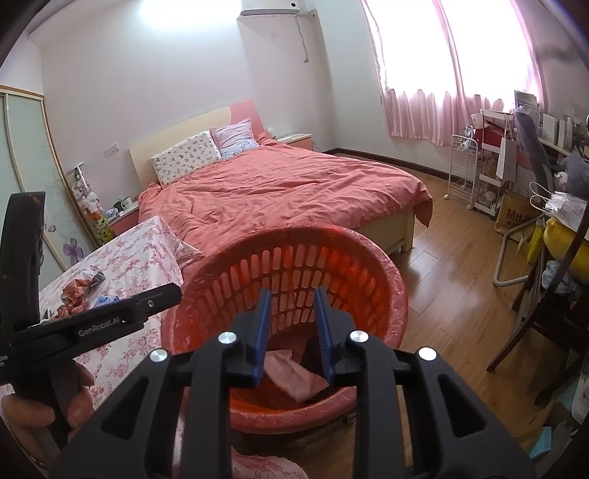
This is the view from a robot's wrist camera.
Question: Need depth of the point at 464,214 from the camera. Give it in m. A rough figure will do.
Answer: 1.4

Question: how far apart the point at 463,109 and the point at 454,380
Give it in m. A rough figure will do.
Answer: 2.2

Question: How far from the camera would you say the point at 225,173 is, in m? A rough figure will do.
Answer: 1.7

